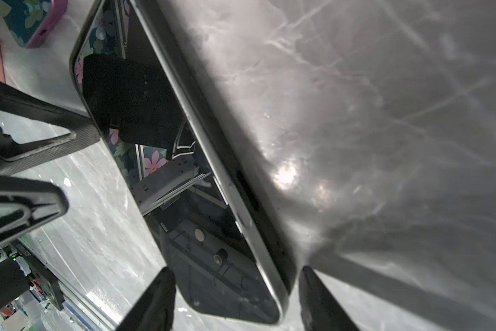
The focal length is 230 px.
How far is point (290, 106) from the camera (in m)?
0.082
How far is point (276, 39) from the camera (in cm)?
7.7
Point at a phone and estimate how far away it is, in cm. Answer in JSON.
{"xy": [206, 219], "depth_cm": 10.5}
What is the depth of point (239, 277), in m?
0.103
